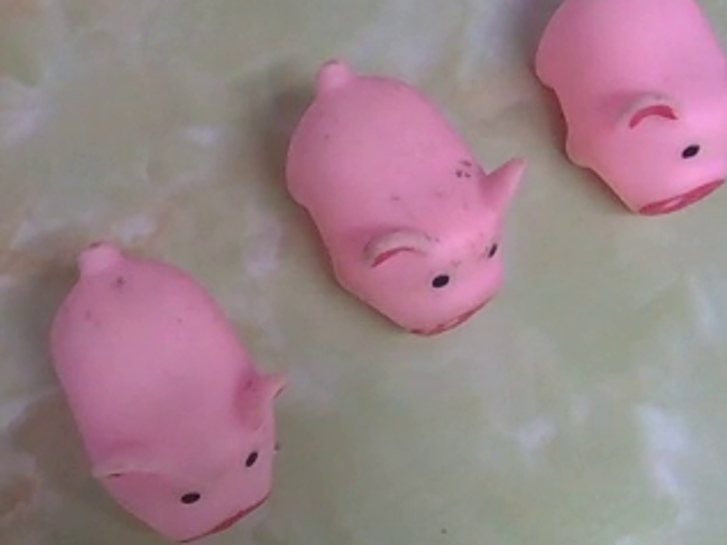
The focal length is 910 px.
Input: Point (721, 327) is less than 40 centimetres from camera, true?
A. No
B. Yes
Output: B
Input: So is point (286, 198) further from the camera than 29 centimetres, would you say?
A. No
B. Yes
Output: A
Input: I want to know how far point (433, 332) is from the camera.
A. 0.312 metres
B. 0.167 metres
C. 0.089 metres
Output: B
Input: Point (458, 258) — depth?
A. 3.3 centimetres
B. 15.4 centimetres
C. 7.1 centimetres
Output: B
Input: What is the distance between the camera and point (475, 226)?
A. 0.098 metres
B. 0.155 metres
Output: B
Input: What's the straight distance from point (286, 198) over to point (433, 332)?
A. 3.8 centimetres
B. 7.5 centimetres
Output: A
